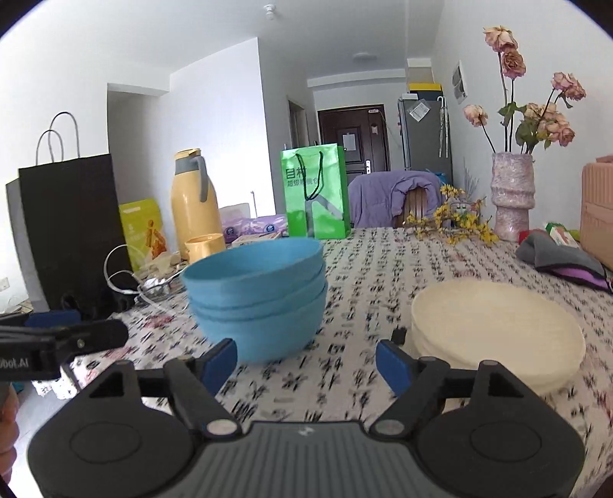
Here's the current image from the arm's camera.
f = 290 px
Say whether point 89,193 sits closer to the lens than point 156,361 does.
Nope.
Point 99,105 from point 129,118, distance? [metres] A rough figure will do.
1.4
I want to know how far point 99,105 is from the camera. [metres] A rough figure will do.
1.9
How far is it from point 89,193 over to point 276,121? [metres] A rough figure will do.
3.0
